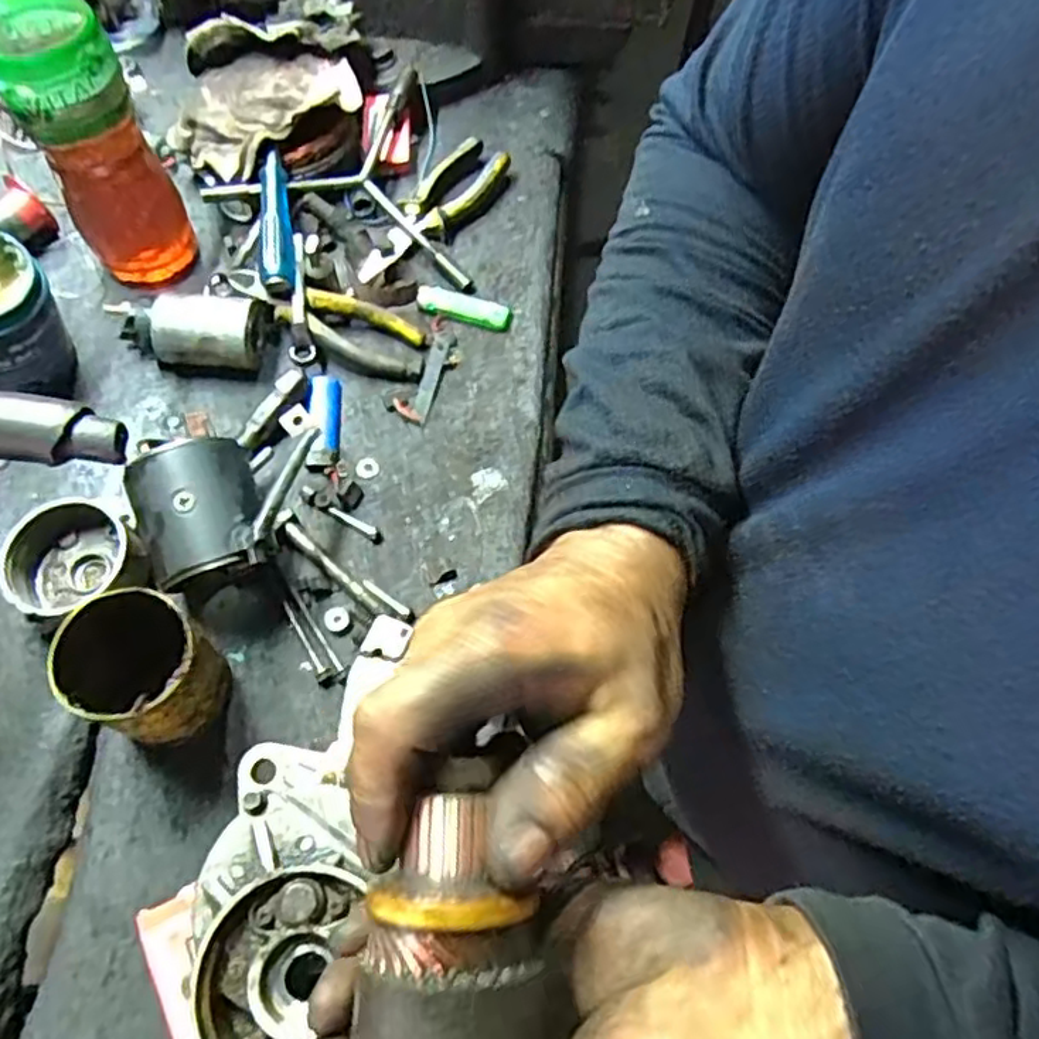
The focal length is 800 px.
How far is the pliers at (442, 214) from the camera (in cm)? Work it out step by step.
Opposite edges: (360, 281), (508, 154)
Physical size across the view ~ 17.8 cm
Apparent size = sqrt((508 - 360)**2 + (281 - 154)**2) = 195 px
Depth = focal length * physical size / apparent size = 800 * 17.8 / 195 = 73.0 cm
